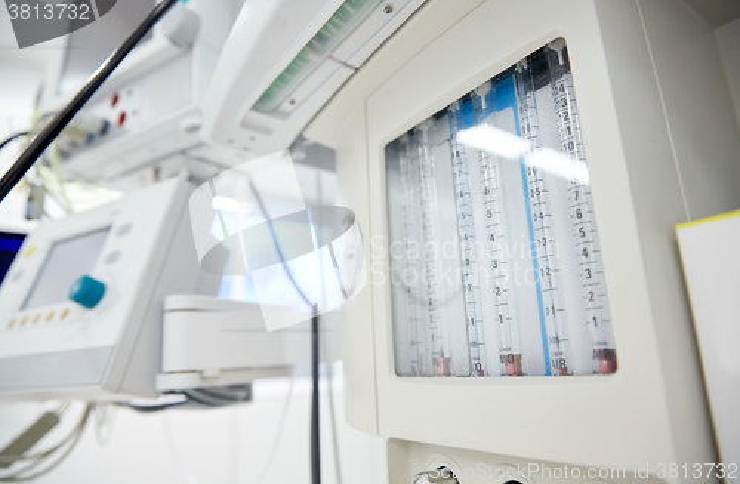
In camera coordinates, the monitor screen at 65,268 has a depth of twenty-six inches.
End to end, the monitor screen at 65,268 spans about six inches.
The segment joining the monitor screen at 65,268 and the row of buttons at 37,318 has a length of three inches.
